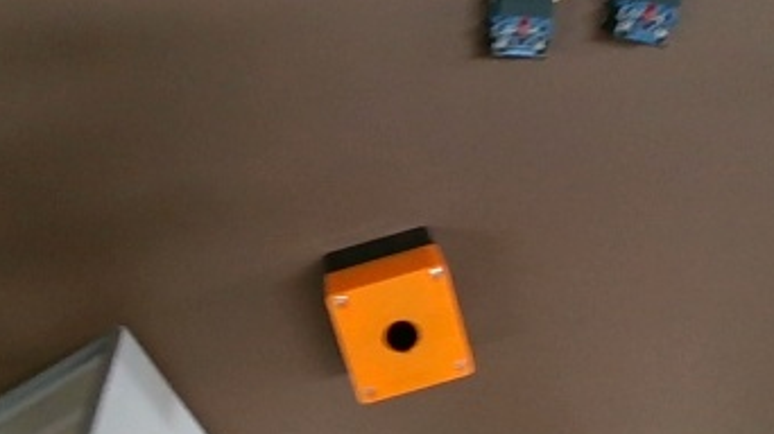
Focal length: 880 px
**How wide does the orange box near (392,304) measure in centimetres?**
approx. 7.5 cm

